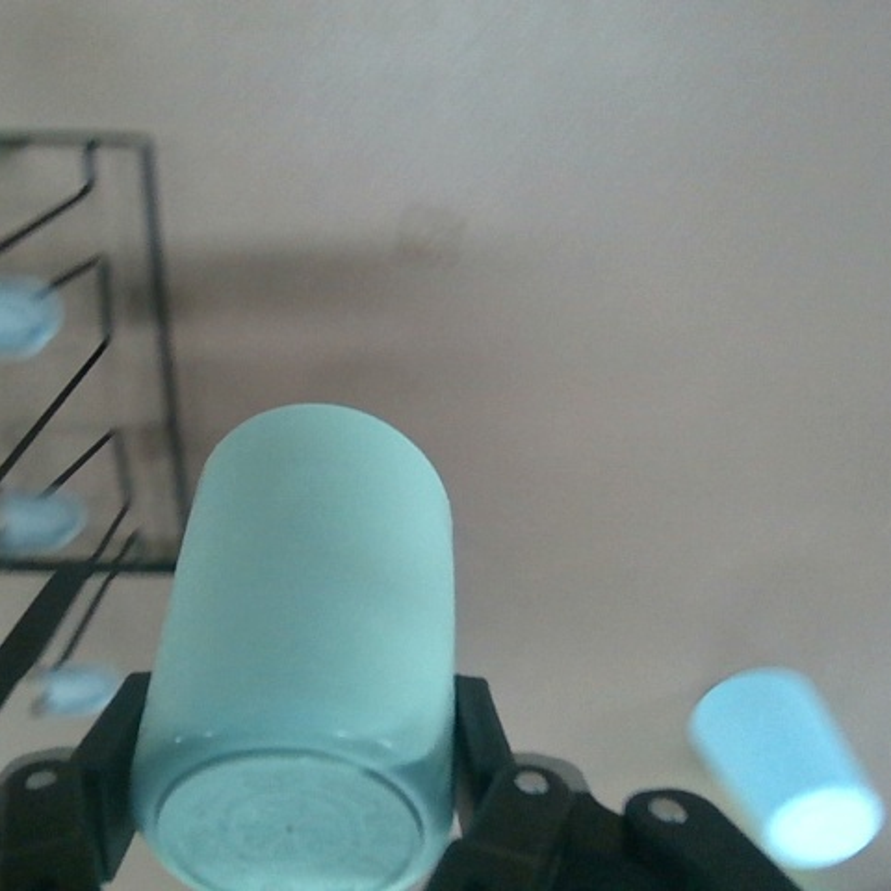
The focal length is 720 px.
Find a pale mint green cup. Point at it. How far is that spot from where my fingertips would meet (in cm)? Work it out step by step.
Where the fingertips would meet: at (311, 709), depth: about 16.4 cm
Pale mint green cup: at (294, 761), depth: about 11.8 cm
Ahead = object depth - fingertip depth = 11.8 - 16.4 = -4.6 cm
Right of the fingertips: about 0.0 cm
Down from the fingertips: about -0.8 cm
Total distance = sqrt(ahead^2 + right^2 + down^2) = sqrt((-4.6)^2 + 0.0^2 + (-0.8)^2) = 4.7 cm
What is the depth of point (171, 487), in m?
0.394
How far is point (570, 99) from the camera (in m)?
0.316
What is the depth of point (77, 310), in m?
0.355
